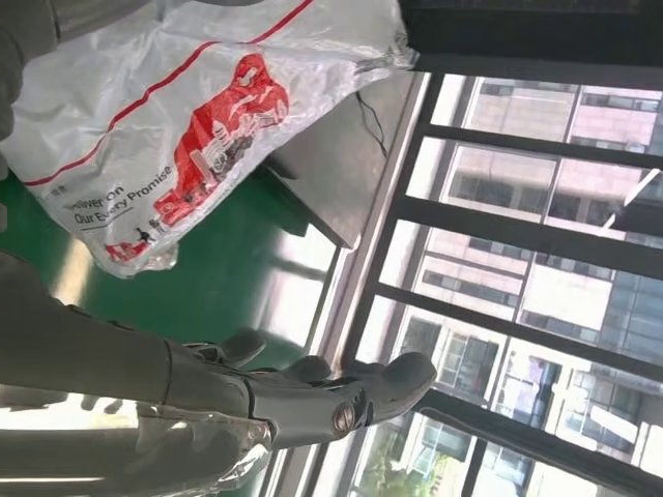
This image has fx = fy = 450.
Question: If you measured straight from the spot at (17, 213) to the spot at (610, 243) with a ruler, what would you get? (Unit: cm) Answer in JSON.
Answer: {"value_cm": 341.0}

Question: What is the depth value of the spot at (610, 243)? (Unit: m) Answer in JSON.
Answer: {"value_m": 3.021}

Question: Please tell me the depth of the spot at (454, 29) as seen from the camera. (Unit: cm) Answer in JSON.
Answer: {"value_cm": 49.5}

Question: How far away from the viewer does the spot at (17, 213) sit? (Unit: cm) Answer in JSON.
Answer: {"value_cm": 32.3}

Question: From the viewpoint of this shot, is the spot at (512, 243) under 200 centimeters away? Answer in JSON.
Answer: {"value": false}

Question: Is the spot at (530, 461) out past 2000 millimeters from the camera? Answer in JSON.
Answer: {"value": true}

